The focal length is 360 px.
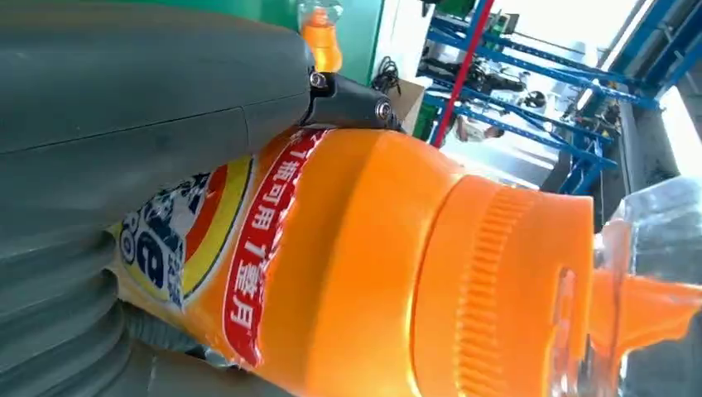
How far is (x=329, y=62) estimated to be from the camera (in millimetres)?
541
